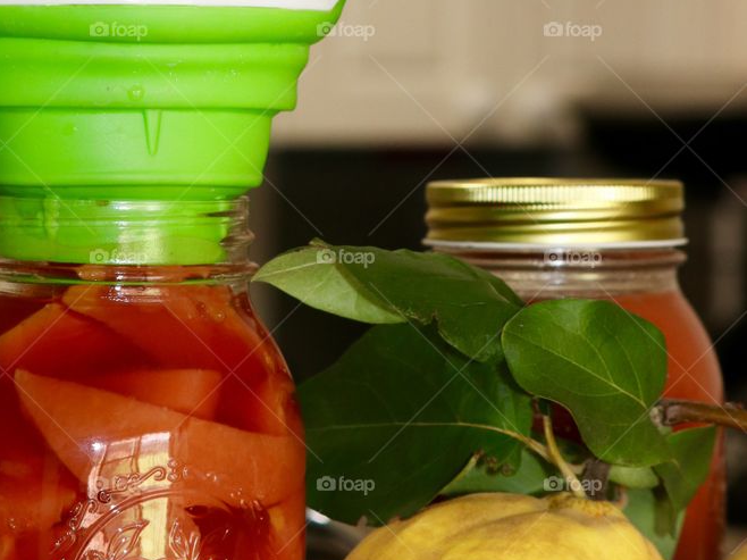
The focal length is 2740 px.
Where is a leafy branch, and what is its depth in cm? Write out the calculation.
Location: (488, 394)
Opposite edges: (258, 277), (711, 451)
Size in the image = √((711 − 258)² + (451 − 277)²) = 485 px
Physical size ≈ 12.6 cm
Depth = focal length × physical size / size in the image = 2740 × 12.6 / 485 = 71.2 cm
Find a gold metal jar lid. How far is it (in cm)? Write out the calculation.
Location: (553, 211)
Opposite edges: (427, 211), (680, 211)
Size in the image = 680 − 427 = 253 px
Physical size ≈ 6.9 cm
Depth = focal length × physical size / size in the image = 2740 × 6.9 / 253 = 74.7 cm
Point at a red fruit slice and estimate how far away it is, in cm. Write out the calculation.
Location: (157, 436)
Opposite edges: (23, 404), (300, 477)
Size in the image = √((300 − 23)² + (477 − 404)²) = 286 px
Physical size ≈ 7.0 cm
Depth = focal length × physical size / size in the image = 2740 × 7.0 / 286 = 67.1 cm
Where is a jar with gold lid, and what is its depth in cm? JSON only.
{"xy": [618, 272], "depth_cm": 76.0}
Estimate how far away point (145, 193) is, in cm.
68.5
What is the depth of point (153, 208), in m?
0.687
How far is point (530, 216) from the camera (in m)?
0.747
